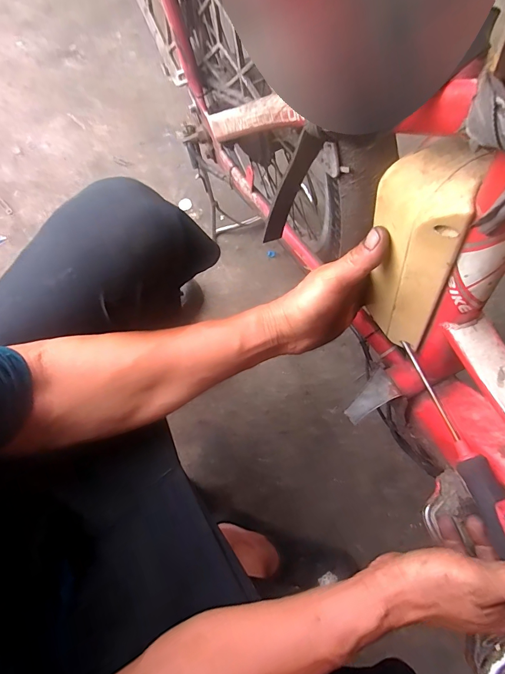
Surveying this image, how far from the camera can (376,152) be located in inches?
12.04

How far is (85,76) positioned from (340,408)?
1.05m

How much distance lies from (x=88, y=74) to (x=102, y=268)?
3.297 feet

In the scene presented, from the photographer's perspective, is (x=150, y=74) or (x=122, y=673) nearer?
(x=122, y=673)

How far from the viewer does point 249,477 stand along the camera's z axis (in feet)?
2.22

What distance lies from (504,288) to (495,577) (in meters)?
0.64

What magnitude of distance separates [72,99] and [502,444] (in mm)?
1158

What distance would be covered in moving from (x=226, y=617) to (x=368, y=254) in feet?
0.97

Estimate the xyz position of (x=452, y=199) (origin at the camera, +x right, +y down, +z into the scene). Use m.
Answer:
(0.119, -0.082, 0.218)

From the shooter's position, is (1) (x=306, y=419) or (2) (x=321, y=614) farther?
(1) (x=306, y=419)

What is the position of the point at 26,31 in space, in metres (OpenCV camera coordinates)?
(-0.615, -0.834, 1.047)

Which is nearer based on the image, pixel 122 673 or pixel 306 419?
pixel 122 673

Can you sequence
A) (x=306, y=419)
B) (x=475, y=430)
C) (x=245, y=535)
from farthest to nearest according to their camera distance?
(x=306, y=419) > (x=245, y=535) > (x=475, y=430)

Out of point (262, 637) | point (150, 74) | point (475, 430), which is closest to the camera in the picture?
point (262, 637)

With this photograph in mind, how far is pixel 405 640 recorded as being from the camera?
1.882ft

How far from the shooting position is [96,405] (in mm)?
291

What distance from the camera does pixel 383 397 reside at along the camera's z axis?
392 millimetres

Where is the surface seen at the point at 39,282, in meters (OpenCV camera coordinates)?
(-0.163, -0.041, 0.291)

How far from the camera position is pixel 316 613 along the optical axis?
26.9 centimetres

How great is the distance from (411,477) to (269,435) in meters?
0.25

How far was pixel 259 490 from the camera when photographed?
664 mm

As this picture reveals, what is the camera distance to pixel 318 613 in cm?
26.8

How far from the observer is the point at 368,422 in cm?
66.7
